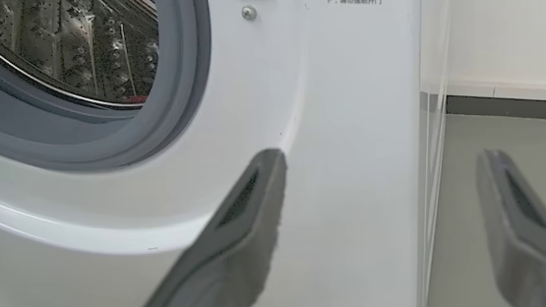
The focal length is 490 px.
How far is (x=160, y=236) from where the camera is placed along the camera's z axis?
0.456m

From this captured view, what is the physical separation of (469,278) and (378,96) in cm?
46.3

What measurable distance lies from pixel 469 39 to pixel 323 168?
2.101 ft

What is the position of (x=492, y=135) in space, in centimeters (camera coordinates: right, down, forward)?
(40.8, -3.4, 85.6)

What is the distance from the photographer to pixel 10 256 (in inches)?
21.64

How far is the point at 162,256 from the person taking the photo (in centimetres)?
45.2

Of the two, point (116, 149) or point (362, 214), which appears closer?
point (362, 214)

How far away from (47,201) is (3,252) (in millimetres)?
100

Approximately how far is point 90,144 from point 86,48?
336 mm

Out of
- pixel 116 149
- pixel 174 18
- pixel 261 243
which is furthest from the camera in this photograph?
pixel 116 149

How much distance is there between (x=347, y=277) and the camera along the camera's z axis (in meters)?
0.395

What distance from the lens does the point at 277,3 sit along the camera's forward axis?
0.279 meters

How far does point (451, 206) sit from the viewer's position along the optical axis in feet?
2.426

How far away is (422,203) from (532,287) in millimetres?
284

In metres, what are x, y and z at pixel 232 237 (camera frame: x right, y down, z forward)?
(-0.007, 0.015, 0.089)

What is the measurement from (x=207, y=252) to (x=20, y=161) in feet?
1.424

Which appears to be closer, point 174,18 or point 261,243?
point 261,243

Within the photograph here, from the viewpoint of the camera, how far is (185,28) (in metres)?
0.312

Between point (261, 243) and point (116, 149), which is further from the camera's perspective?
point (116, 149)

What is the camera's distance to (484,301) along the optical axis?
23.70 inches

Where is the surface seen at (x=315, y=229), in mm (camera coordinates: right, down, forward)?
(31, 57, 368)

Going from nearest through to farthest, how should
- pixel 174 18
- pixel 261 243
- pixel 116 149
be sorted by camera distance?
pixel 261 243, pixel 174 18, pixel 116 149

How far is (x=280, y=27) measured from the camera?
0.942 feet
